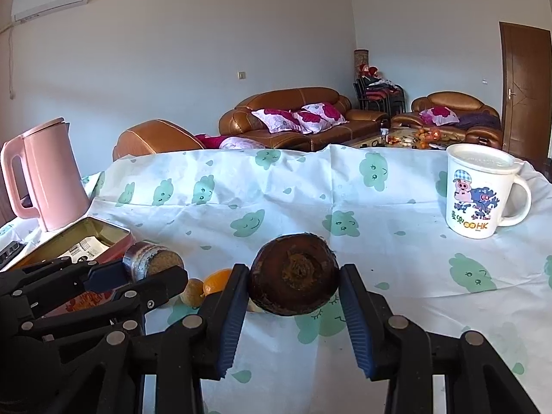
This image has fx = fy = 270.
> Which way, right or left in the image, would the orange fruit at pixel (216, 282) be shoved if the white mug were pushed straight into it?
left
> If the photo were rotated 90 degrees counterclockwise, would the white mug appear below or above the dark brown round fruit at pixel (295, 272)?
above
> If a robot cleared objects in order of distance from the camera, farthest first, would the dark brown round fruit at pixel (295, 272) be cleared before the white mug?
no
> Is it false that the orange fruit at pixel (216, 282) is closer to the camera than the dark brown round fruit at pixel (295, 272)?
yes
